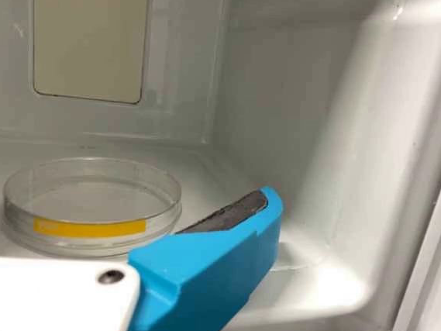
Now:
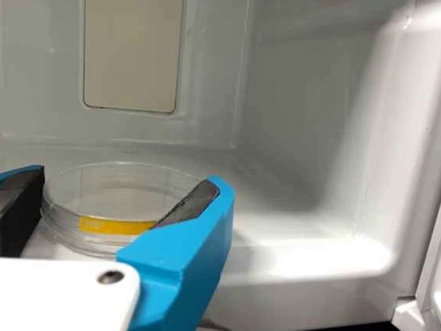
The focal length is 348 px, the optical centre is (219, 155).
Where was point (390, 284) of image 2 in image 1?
[365, 317]
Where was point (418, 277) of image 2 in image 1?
[397, 310]
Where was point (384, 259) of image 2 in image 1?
[359, 292]
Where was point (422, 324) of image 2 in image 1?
out of view
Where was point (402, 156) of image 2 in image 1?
[384, 173]
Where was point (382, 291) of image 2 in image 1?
[356, 327]
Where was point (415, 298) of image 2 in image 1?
out of view
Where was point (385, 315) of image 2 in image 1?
out of view
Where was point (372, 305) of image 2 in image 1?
out of view
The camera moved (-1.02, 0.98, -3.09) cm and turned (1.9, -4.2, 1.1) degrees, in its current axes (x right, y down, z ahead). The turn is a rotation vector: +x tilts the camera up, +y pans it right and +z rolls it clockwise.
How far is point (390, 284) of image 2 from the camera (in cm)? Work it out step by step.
Match in image 1: (365, 317)
Lens distortion: small
With the camera's turn undone = (365, 317) rotated by (-1.9, 4.2, -1.1) degrees = (402, 334)
Disparity in y = 334 - 284 = 50 px
Pixels from centre = 334 - 155 = 179 px
Depth = (focal length * move down - pixels from centre * move ahead) / disparity = (348 * 0.98 - 179 * (-3.09)) / 50 = (341.04 - (-553.11)) / 50 = 894.15 / 50 = 17.9 cm
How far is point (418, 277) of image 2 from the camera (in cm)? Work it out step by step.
Match in image 1: (397, 310)
Lens distortion: small
With the camera's turn undone = (397, 310) rotated by (-1.9, 4.2, -1.1) degrees = (437, 327)
Disparity in y = 327 - 277 = 50 px
Pixels from centre = 327 - 155 = 172 px
Depth = (focal length * move down - pixels from centre * move ahead) / disparity = (348 * 0.98 - 172 * (-3.09)) / 50 = (341.04 - (-531.48)) / 50 = 872.52 / 50 = 17.5 cm
